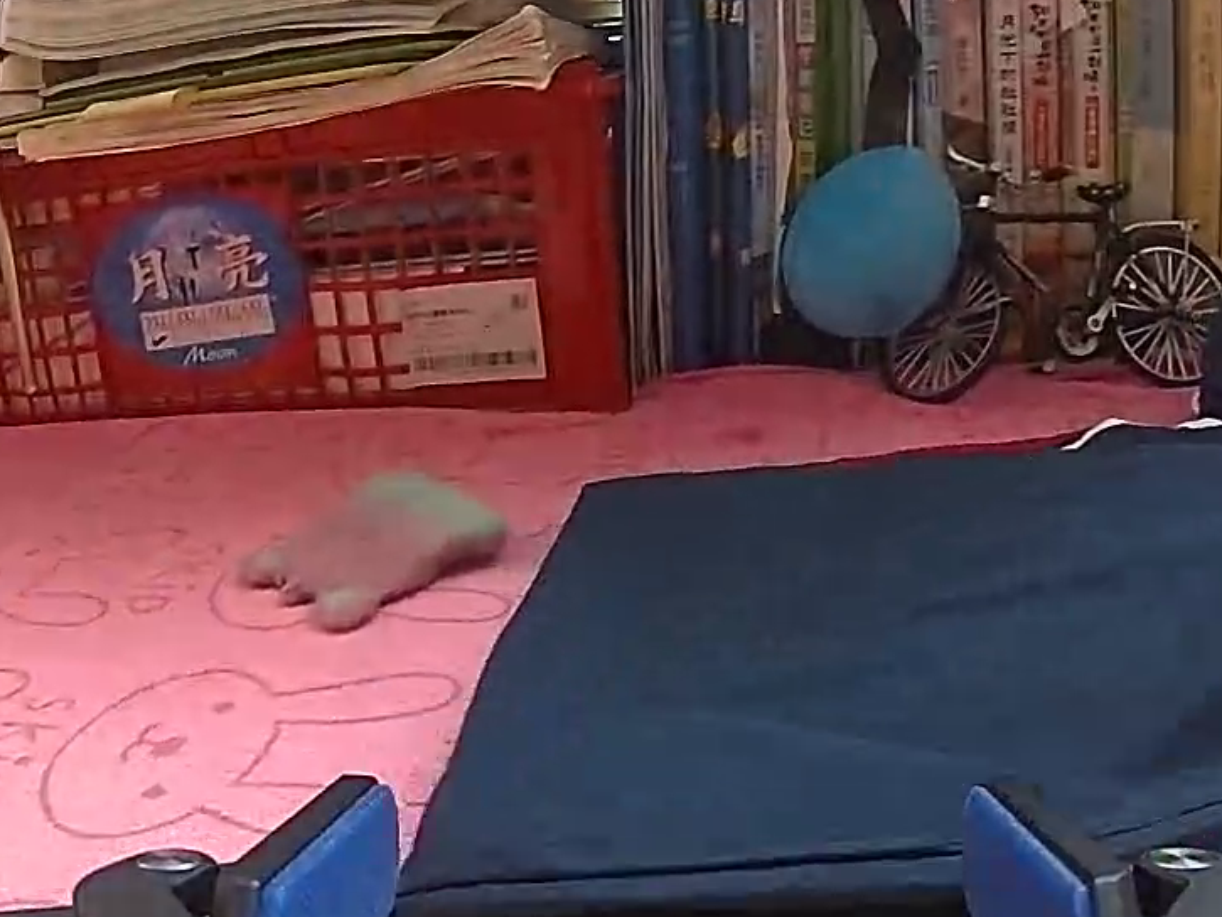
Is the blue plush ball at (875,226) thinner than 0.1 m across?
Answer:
yes
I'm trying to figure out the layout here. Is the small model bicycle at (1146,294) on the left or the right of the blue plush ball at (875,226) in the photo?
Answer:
right
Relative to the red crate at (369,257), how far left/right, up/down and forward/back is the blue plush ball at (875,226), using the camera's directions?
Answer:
0.197 m to the right / 0.005 m up / 0.027 m back
